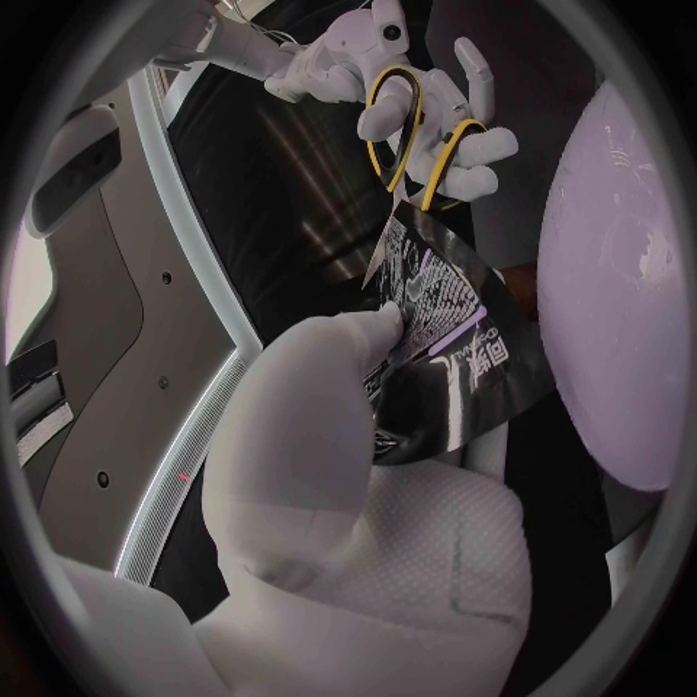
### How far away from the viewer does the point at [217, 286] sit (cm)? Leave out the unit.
125.3

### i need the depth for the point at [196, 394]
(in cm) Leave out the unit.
106.1

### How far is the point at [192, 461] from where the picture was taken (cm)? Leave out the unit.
91.3

